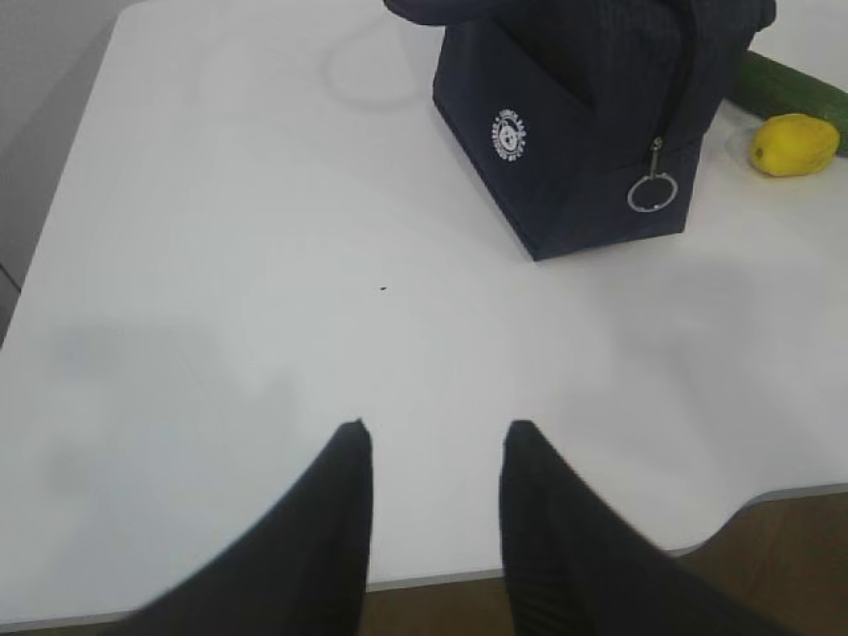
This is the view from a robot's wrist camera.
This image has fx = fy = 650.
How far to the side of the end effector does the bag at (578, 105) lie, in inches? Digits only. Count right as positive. 3
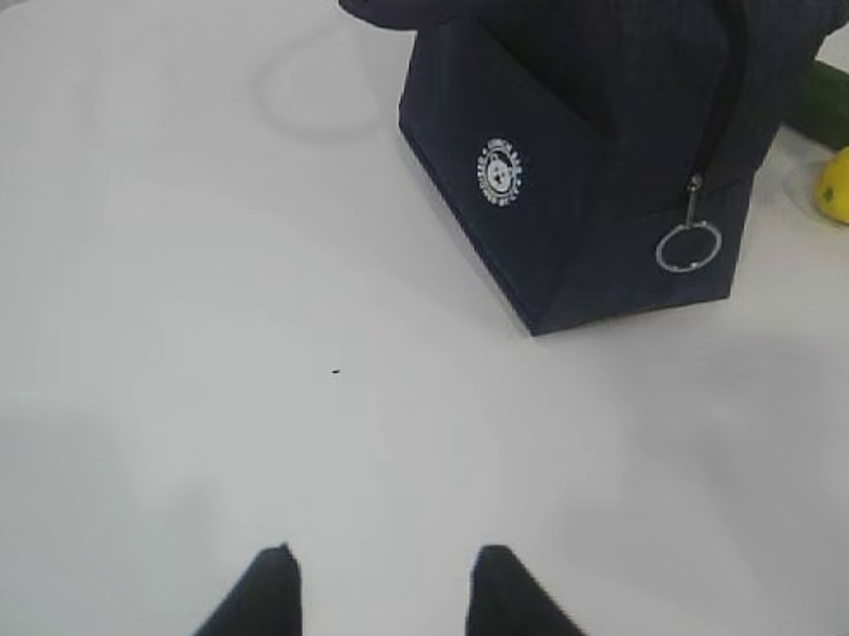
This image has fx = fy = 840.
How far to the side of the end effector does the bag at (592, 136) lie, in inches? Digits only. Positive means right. 4
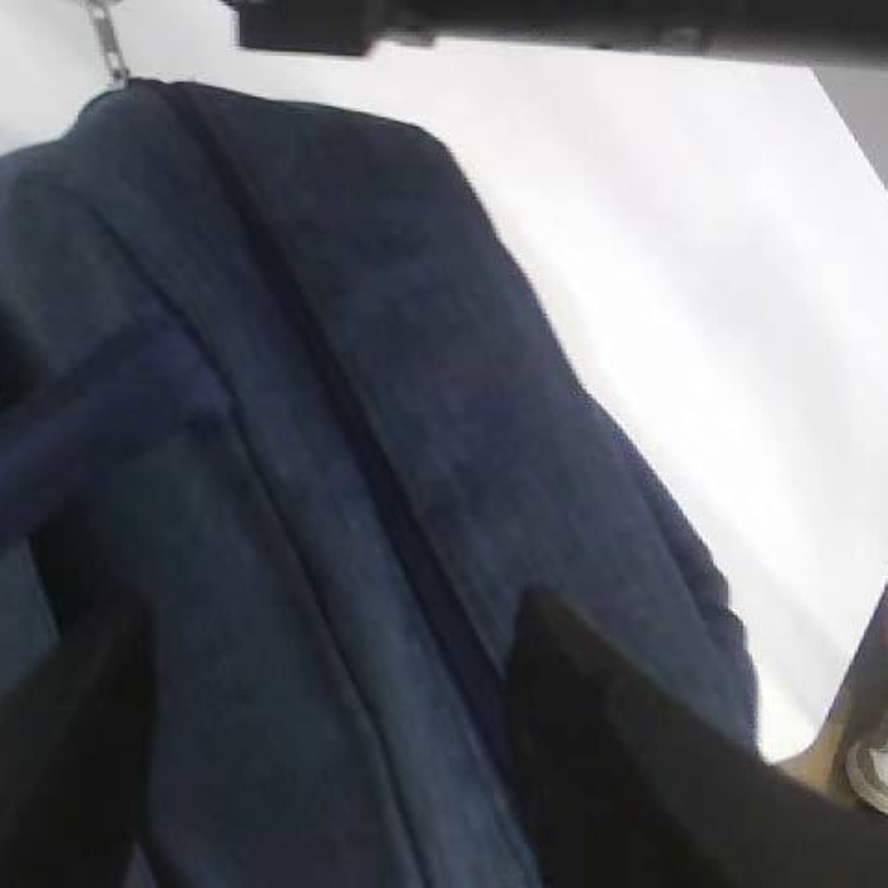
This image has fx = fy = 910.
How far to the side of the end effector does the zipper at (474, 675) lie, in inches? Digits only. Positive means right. 1
